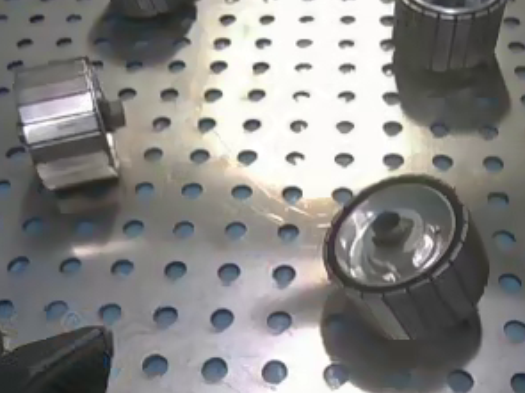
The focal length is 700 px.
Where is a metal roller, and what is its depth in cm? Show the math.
Location: (449, 2)
Endpoints: (396, 7), (499, 25)
Apparent size = √((499 − 396)² + (25 − 7)²) = 105 px
Real size ≈ 3.5 cm
Distance from the camera = focal length × real size / apparent size = 700 × 3.5 / 105 = 23.3 cm
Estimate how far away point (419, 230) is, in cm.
16.6
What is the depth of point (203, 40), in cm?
26.2
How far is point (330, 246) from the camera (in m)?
0.18
